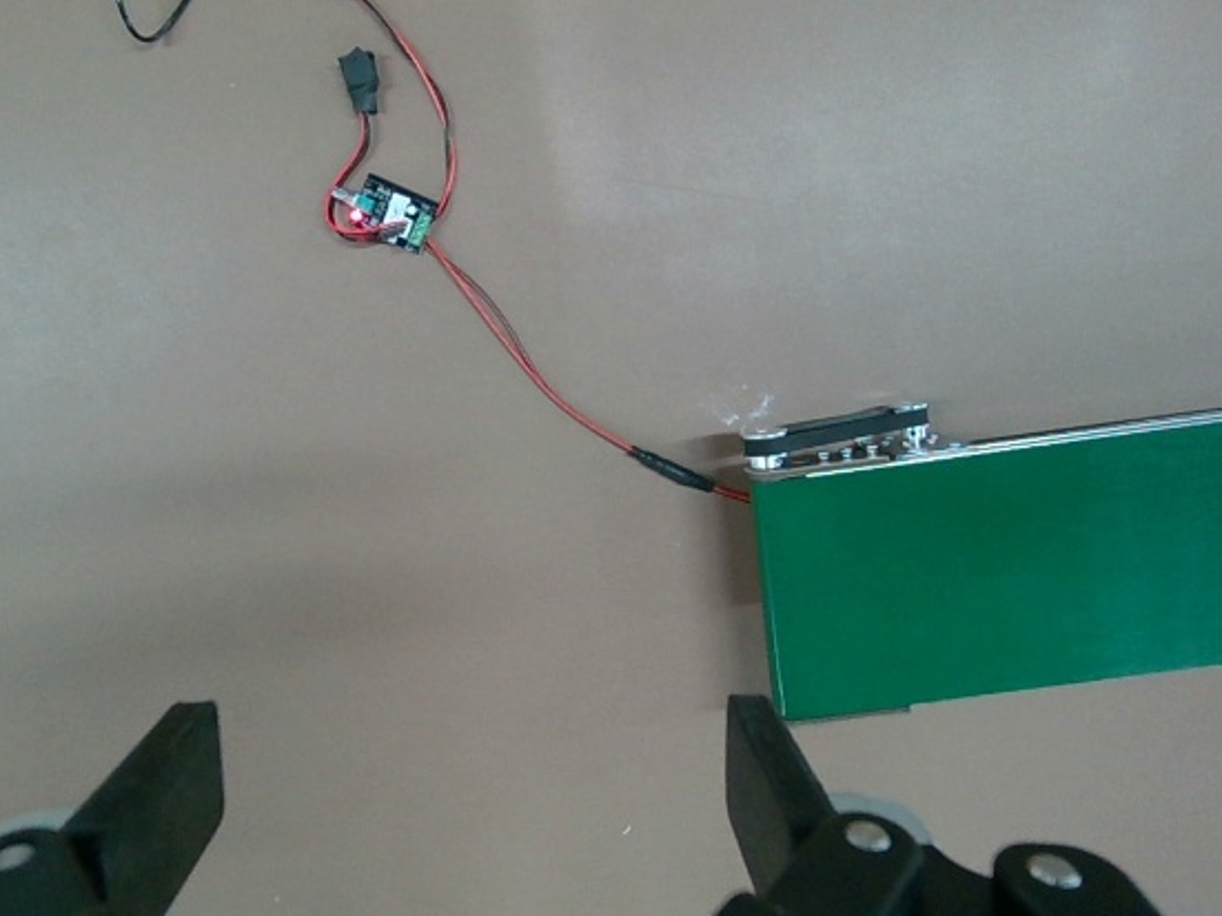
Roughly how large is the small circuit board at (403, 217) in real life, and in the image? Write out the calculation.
Actual span ≈ 4.8 cm
Edges: (359, 199), (428, 228)
Apparent span = √((428 - 359)² + (228 - 199)²) = 75 px
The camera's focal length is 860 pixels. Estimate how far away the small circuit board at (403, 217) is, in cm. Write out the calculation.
Depth = focal length · actual span / apparent span = 860 · 4.8 / 75 = 55.0 cm
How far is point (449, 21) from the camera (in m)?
0.541
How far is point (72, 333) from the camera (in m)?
0.559
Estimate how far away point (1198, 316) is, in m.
0.562
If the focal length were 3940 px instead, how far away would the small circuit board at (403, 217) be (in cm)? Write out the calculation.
Depth = focal length · actual span / apparent span = 3940 · 4.8 / 75 = 252.2 cm
